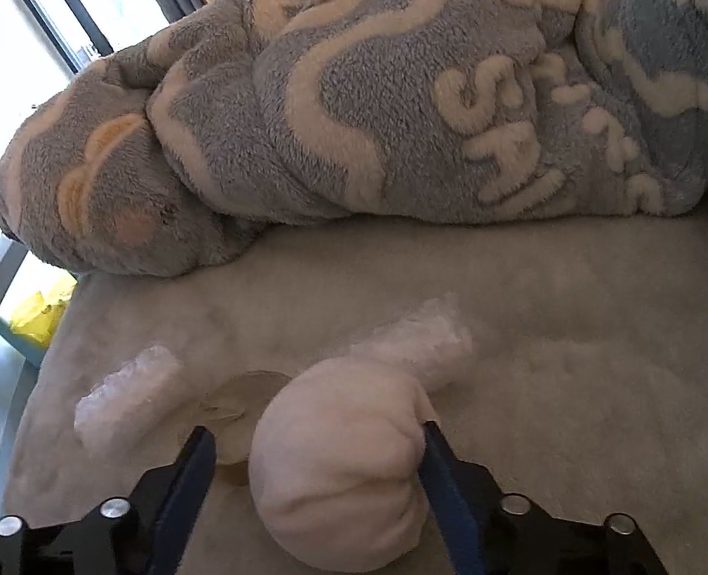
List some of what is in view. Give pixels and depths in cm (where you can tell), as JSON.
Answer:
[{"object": "clear tape roll", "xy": [240, 402]}, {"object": "grey bed sheet", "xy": [569, 408], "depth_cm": 12.3}, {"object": "white balled-up cloth wad", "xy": [341, 471], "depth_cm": 8.8}]

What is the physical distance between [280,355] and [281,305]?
0.105ft

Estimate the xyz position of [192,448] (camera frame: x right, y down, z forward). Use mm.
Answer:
(-43, 42, 91)

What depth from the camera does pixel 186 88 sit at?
0.607ft

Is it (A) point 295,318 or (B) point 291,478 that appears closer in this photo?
(B) point 291,478

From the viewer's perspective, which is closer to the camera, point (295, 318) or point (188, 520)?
point (188, 520)

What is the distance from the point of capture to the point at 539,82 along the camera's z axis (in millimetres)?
168

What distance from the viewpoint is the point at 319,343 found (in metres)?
0.177

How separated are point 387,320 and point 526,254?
3.06 inches

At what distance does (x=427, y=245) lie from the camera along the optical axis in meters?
0.200

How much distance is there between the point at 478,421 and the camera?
130 millimetres

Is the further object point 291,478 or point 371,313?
point 371,313

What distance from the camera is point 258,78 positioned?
181mm

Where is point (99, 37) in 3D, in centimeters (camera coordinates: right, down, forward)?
(-131.0, -142.3, 145.9)

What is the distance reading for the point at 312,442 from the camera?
3.71 inches

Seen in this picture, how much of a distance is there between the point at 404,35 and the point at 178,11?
1.761 meters

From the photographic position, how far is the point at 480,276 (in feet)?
0.586

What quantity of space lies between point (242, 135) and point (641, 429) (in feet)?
0.699
